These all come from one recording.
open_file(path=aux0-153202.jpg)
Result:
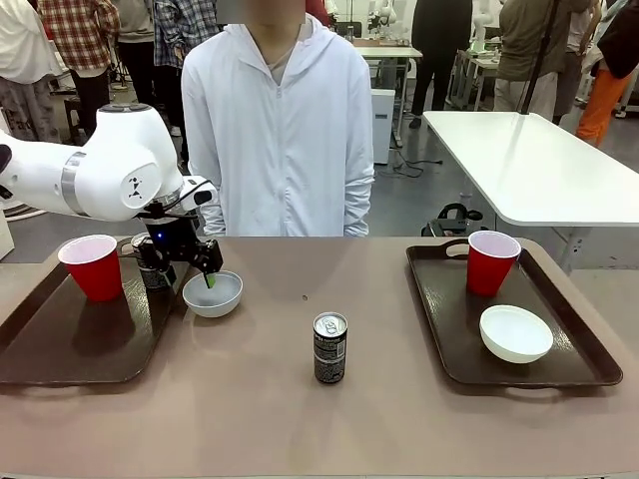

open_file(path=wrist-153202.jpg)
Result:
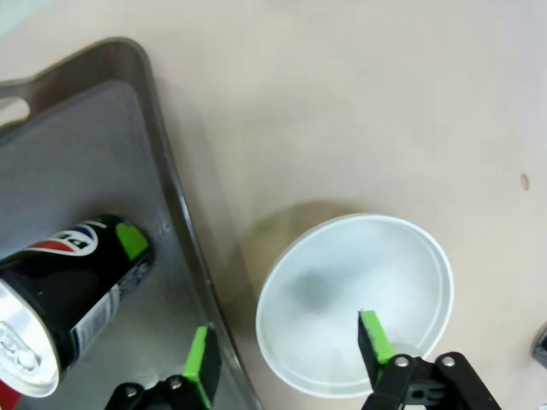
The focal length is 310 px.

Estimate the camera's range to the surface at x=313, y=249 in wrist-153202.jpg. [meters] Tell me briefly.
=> Maybe 0.189 metres.
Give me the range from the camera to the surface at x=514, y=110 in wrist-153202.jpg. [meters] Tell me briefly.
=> Somewhere near 0.185 metres.
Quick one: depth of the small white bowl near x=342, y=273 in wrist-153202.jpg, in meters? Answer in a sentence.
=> It's roughly 0.196 metres from the lens.
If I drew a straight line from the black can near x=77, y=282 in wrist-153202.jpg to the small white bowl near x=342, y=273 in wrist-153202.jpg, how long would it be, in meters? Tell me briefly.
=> Best guess: 0.154 metres.
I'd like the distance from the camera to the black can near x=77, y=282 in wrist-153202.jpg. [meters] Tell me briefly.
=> Somewhere near 0.104 metres.
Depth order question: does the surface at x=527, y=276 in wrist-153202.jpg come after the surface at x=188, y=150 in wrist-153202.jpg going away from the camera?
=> Yes.
